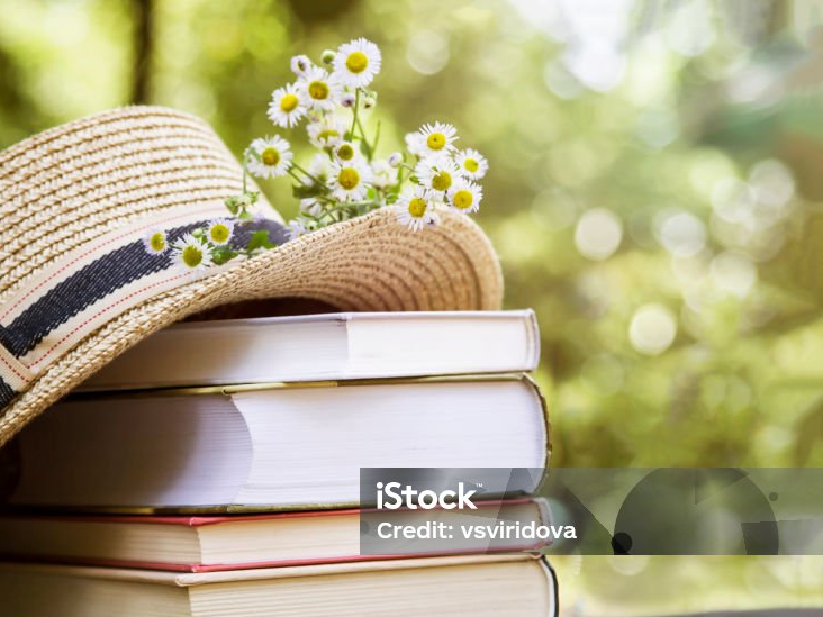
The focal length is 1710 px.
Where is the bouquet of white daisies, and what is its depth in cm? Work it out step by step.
Location: (342, 160)
Edge pixels: (148, 236), (454, 128)
Size in pixels = √((454 − 148)² + (236 − 128)²) = 324 px
Actual size ≈ 12.1 cm
Depth = focal length × actual size ÷ size in pixels = 1710 × 12.1 ÷ 324 = 63.9 cm
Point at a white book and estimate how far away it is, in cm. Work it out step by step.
Location: (268, 441)
Edge pixels: (19, 460), (544, 418)
Size in pixels = √((544 − 19)² + (460 − 418)²) = 527 px
Actual size ≈ 18.5 cm
Depth = focal length × actual size ÷ size in pixels = 1710 × 18.5 ÷ 527 = 60.0 cm
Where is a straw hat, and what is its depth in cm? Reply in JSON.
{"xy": [38, 337], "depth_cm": 59.3}
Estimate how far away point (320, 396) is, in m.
0.588
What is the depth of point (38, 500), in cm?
66.9
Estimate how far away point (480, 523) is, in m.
0.606
